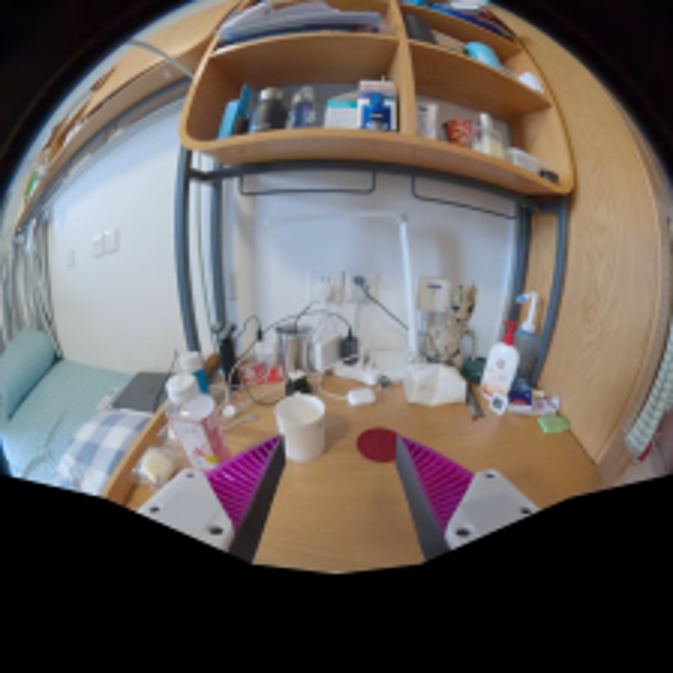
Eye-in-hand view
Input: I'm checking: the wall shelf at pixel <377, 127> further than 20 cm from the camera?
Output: Yes
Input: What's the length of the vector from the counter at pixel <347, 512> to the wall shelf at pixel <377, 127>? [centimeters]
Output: 58.8 cm
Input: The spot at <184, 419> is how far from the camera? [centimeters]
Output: 25.1 cm
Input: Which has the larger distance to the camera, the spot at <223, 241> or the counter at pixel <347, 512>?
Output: The spot at <223, 241>
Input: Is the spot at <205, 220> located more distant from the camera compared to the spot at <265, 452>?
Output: Yes
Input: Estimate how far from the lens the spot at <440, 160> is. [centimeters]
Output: 38.7 cm
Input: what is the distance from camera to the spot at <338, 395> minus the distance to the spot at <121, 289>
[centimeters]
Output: -11.8 cm
